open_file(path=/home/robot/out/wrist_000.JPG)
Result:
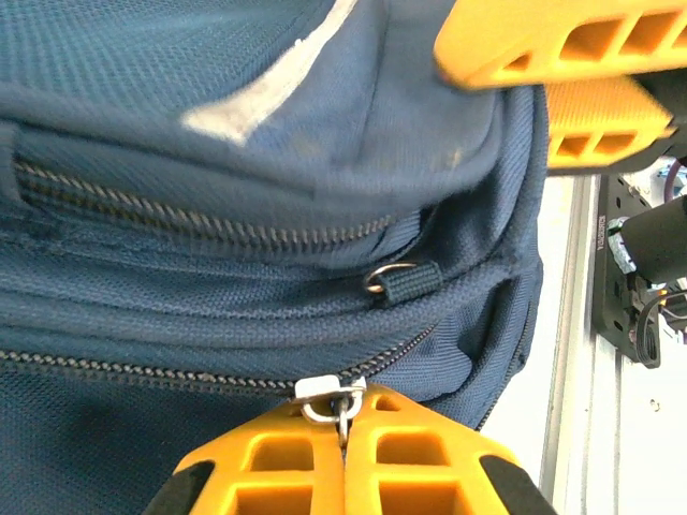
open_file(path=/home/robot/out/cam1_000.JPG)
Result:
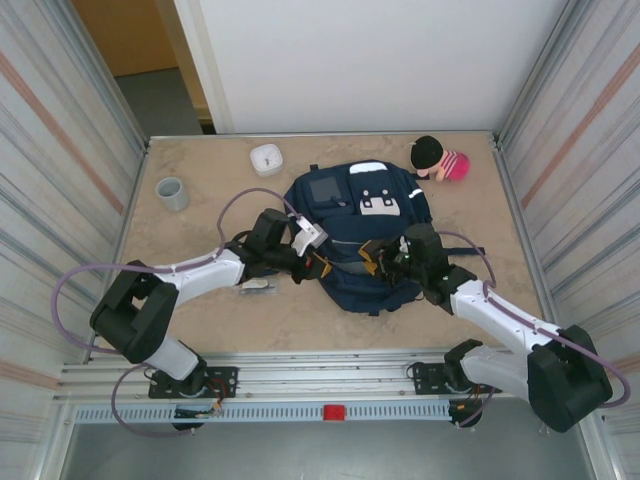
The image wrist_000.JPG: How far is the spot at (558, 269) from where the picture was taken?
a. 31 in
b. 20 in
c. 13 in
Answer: c
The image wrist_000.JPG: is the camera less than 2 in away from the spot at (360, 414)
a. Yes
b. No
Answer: b
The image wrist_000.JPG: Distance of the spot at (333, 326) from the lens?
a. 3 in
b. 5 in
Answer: a
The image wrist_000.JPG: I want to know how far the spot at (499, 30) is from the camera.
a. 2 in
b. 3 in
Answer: b
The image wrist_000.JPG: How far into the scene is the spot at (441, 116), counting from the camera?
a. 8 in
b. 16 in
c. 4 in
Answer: c
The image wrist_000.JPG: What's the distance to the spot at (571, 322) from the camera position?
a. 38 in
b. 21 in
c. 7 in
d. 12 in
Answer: d
